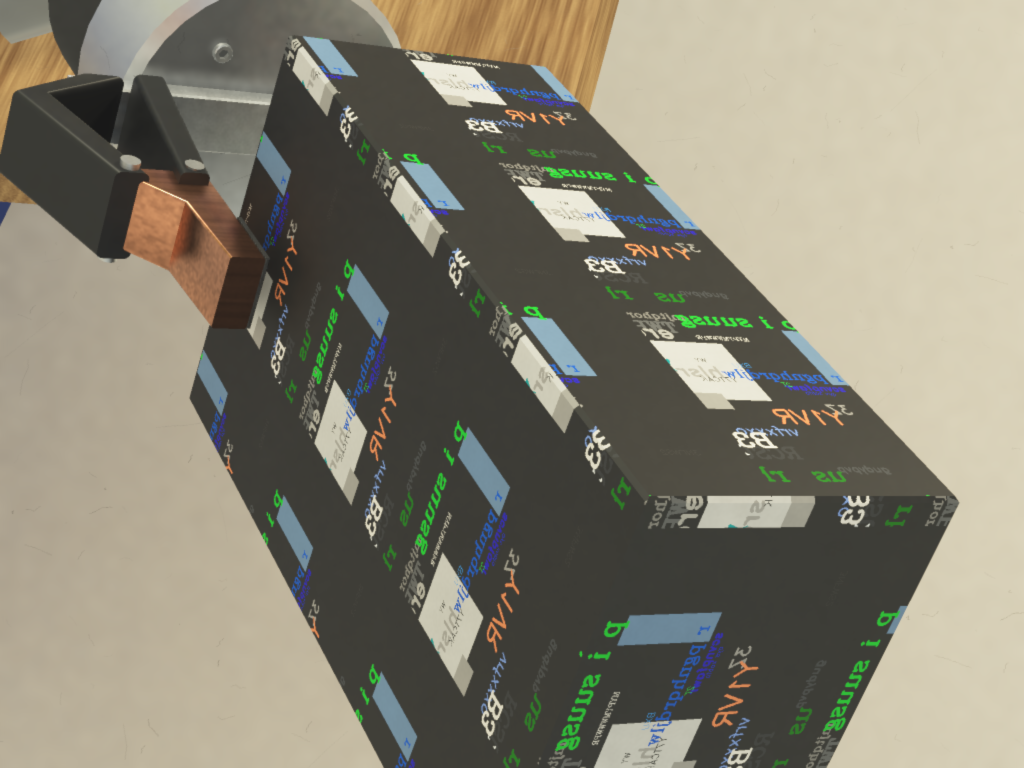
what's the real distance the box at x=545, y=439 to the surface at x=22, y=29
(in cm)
33.4 cm
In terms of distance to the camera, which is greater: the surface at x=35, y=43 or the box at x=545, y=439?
The surface at x=35, y=43
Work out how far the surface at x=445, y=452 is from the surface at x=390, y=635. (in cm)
4.1 cm
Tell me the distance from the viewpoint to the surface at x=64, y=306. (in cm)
174.4 cm
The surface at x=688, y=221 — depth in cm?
41.7 cm
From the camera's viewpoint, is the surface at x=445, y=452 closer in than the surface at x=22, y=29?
Yes
